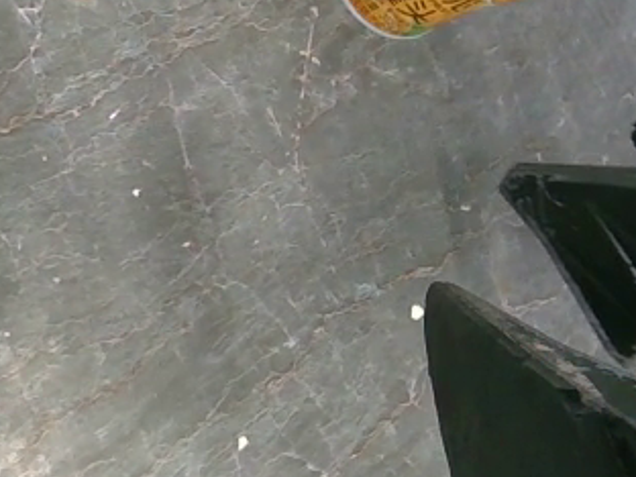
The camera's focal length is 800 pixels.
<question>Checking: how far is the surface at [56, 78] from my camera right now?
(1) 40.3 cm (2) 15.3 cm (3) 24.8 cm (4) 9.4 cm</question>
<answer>(3)</answer>
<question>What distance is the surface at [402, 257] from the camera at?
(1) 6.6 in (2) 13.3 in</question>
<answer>(2)</answer>
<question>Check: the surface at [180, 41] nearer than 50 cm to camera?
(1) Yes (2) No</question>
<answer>(1)</answer>
